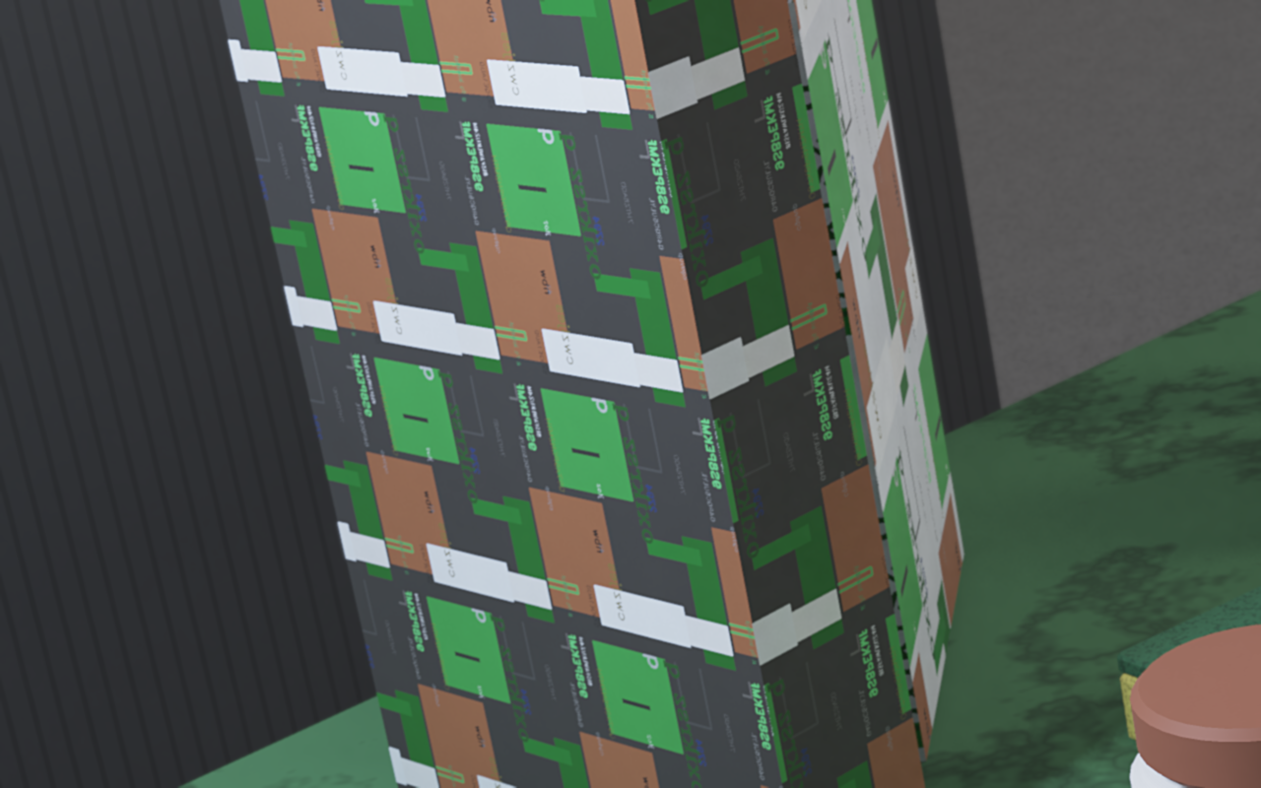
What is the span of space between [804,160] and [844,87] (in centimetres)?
13.2

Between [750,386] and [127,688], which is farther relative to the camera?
[127,688]

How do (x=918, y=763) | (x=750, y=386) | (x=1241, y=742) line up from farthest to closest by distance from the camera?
(x=918, y=763) > (x=750, y=386) > (x=1241, y=742)

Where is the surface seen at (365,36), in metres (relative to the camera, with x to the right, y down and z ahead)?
(-0.073, -0.099, 0.972)

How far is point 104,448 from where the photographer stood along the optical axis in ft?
4.405

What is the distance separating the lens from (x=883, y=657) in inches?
38.13

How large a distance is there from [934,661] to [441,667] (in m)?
0.156

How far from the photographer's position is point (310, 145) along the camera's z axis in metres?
1.011

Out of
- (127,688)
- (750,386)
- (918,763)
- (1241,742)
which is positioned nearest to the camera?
(1241,742)

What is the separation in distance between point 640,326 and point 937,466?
0.841ft

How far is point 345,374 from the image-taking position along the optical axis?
104.0 cm

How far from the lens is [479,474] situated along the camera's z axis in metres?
1.005

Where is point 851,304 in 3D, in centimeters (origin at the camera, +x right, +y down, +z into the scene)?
(6.4, -2.6, 101.3)

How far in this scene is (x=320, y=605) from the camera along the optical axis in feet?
4.635

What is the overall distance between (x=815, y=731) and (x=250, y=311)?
1.574ft

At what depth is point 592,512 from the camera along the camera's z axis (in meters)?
0.970

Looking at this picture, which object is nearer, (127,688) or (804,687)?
(804,687)

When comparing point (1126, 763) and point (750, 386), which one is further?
point (1126, 763)

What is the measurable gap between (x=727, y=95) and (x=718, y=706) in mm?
171

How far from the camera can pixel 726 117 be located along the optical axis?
2.971 ft

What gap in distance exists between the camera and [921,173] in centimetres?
157.3

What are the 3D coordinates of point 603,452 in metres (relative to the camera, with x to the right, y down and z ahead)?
(-0.007, 0.016, 0.957)

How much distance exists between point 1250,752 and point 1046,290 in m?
3.219
